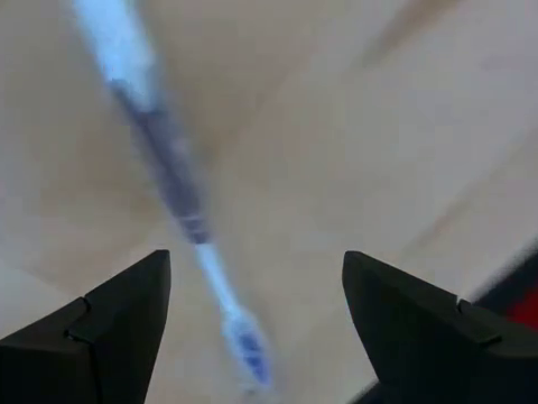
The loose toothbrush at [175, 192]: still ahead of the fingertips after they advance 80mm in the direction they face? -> no
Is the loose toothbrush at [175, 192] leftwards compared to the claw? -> yes
